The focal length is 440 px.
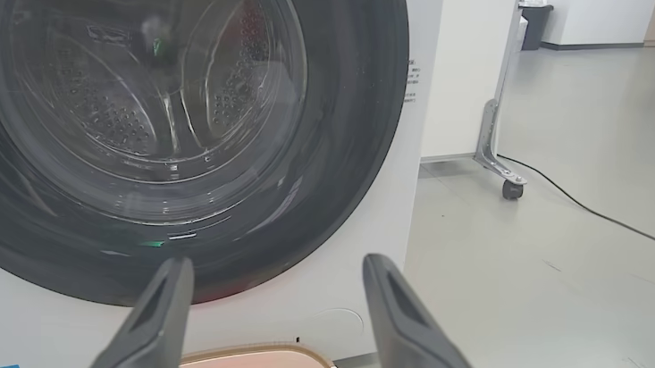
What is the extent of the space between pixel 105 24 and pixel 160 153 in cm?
12.0

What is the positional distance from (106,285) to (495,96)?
1042 millimetres

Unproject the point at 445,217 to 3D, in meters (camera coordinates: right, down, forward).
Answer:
(0.290, 0.087, 1.120)

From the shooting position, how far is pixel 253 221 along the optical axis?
41.3cm

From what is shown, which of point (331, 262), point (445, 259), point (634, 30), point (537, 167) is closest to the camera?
point (331, 262)

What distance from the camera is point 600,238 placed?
3.833 feet

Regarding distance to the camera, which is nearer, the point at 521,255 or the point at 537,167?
the point at 521,255

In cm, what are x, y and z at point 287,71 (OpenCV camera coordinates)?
(-3.6, -10.1, 40.4)

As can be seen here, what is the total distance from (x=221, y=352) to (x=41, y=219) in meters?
0.23

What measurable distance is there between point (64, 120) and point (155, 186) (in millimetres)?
99

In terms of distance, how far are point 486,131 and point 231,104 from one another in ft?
3.06

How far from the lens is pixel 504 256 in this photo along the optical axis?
1.00 meters

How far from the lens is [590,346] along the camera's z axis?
793 millimetres

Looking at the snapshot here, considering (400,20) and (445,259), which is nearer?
(400,20)

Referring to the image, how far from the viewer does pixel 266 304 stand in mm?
500

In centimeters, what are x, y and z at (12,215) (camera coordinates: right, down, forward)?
(-27.0, 2.6, 34.3)

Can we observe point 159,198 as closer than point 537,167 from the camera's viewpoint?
Yes

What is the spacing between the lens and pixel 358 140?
405mm

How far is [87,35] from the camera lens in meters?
0.36

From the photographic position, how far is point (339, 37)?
0.39 metres

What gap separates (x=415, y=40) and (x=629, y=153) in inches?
66.68

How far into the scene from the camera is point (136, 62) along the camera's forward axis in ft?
1.25

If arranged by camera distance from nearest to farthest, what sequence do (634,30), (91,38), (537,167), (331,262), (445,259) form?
(91,38) < (331,262) < (445,259) < (537,167) < (634,30)
